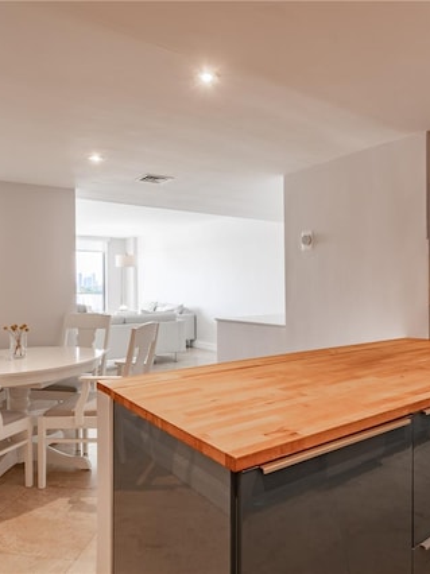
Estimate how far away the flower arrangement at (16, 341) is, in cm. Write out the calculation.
Edges: (15, 323), (15, 358)
Physical size ≈ 25.1 cm
Size in pixels = 358 - 323 = 35 px
Focal length ≈ 440 px
Distance = focal length × physical size / size in pixels = 440 × 25.1 / 35 = 315.5 cm
